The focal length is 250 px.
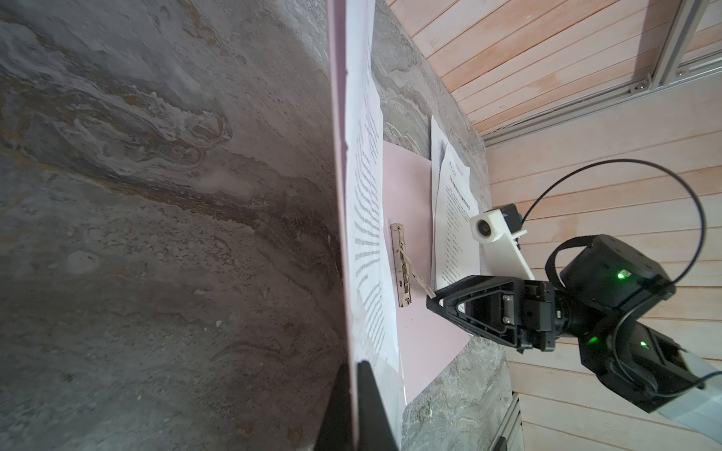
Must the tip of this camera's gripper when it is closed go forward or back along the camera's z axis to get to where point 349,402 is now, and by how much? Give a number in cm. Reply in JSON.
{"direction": "back", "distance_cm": 2.1}

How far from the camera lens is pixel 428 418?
0.34m

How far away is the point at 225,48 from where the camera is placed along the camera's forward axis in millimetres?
183

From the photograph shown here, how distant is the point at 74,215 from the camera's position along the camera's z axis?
117 mm

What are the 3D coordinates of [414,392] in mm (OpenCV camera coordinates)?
(75, 186, 314)

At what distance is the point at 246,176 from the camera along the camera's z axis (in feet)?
0.60

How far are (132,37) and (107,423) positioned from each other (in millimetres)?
187

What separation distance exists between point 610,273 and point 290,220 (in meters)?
0.32

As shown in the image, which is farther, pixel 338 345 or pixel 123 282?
pixel 338 345

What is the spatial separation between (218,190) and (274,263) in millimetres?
61

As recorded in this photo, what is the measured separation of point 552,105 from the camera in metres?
0.71

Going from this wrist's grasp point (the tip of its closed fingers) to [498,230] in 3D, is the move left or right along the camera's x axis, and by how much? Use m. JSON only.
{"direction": "right", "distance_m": 0.162}

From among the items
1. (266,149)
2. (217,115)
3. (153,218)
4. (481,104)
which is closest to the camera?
(153,218)

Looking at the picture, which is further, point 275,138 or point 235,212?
point 275,138

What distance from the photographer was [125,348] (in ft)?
0.41

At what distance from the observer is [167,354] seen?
13.7 cm

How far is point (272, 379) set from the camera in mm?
179

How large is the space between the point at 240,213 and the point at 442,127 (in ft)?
1.53

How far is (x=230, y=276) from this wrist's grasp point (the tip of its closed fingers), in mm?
111

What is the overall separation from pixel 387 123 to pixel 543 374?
0.79 meters

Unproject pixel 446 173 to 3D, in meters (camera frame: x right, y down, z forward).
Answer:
(0.180, -0.106, 0.493)

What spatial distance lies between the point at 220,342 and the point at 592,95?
0.97 meters

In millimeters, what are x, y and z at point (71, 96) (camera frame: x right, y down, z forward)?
(-136, -61, 121)

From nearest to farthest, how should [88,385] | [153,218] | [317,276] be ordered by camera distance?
[88,385], [153,218], [317,276]

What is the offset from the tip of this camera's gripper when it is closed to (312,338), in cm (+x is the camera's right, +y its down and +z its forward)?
(-3.3, 3.1, 11.5)

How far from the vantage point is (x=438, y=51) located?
0.52 m

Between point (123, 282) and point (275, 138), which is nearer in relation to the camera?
point (123, 282)
